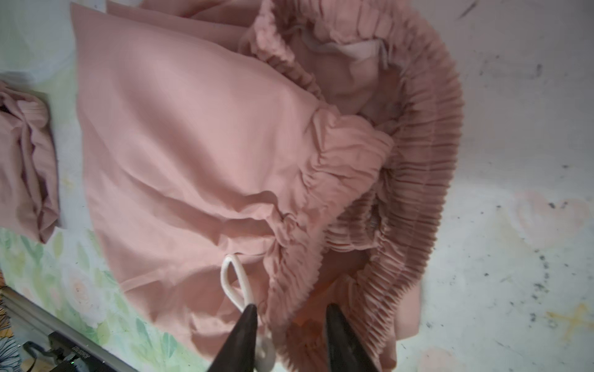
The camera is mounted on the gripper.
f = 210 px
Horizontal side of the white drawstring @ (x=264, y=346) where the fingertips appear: right
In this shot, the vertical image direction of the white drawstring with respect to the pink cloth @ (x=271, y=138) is down.
